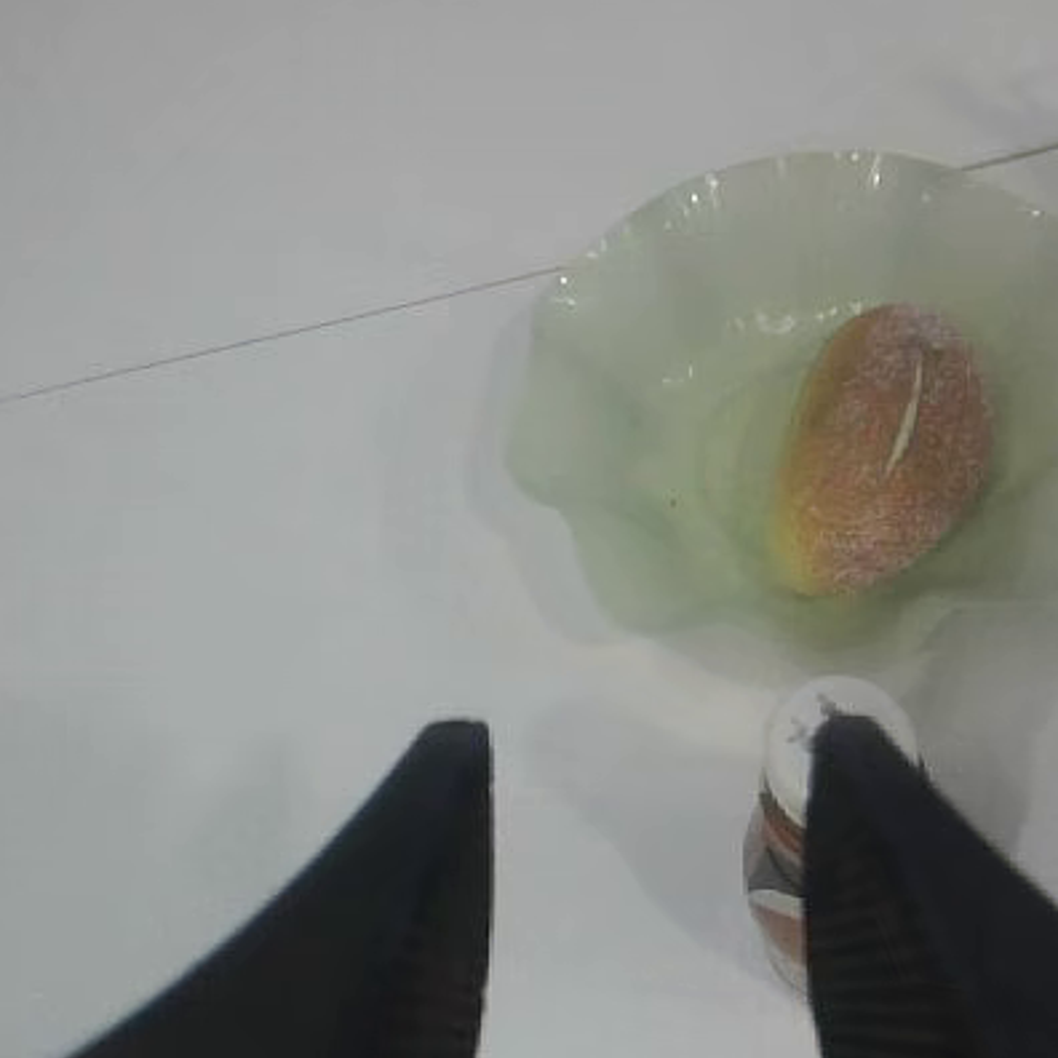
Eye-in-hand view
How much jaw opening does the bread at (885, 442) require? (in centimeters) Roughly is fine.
7 cm.

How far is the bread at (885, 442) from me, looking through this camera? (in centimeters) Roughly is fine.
43 cm.

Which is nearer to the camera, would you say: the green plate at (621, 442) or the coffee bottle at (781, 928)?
The coffee bottle.

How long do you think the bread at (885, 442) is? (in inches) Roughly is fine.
4 in.

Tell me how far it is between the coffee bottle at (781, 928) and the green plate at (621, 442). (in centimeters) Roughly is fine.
21 cm.

